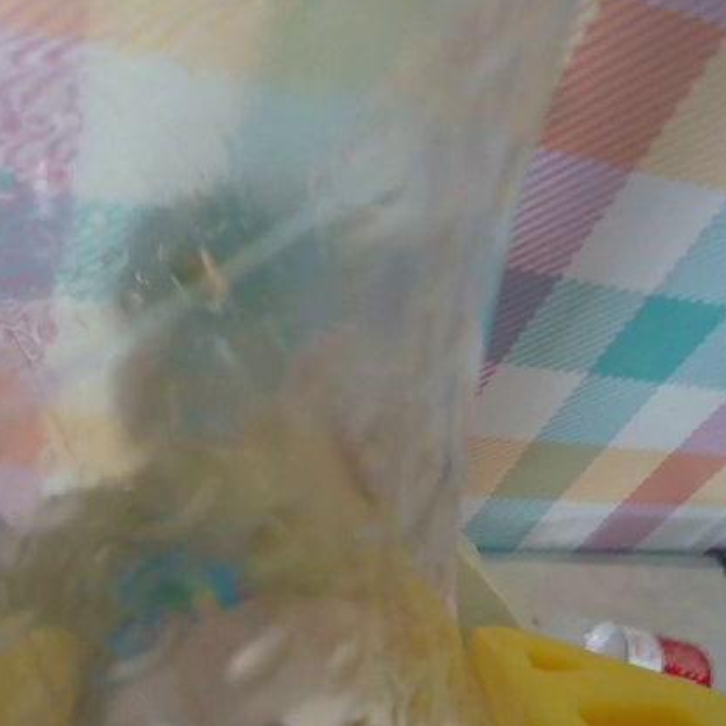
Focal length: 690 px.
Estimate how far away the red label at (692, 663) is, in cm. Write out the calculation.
Real span ≈ 5.0 cm
Edge pixels: (662, 653), (710, 669)
Span in the image = √((710 - 662)² + (669 - 653)²) = 51 px
Depth = focal length · real span / span in the image = 690 · 5.0 / 51 = 67.6 cm
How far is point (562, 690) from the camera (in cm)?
7.1
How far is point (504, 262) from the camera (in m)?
0.488
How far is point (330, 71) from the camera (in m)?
0.359
